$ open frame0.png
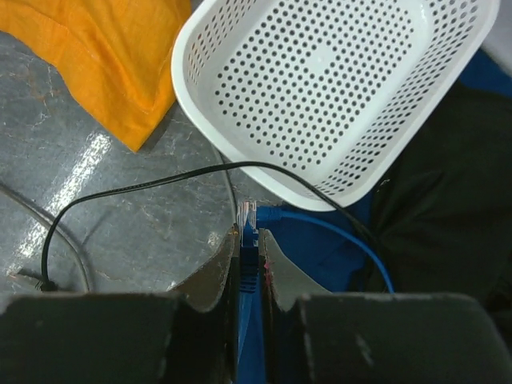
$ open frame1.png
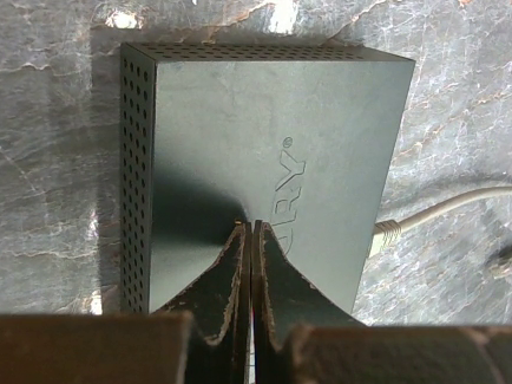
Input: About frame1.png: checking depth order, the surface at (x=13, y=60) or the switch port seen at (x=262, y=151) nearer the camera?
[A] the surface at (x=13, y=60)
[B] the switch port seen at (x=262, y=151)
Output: A
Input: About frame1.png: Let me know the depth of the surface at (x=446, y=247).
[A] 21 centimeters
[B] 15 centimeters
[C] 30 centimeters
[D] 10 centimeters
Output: C
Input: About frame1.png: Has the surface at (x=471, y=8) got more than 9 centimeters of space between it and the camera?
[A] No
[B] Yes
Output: B
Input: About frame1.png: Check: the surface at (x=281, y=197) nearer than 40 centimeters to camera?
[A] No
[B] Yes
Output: B
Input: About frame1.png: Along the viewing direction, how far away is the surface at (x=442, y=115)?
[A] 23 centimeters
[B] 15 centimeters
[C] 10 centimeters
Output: A
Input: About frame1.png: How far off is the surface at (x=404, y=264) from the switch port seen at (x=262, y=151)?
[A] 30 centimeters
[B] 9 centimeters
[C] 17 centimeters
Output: C
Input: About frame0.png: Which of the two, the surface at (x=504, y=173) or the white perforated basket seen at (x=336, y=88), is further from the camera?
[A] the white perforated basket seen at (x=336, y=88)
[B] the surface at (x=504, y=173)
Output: A
